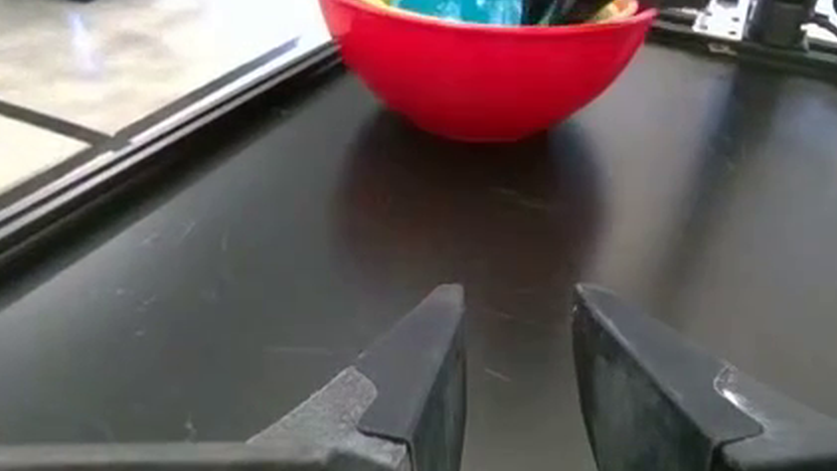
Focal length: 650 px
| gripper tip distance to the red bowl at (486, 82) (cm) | 28.9 |
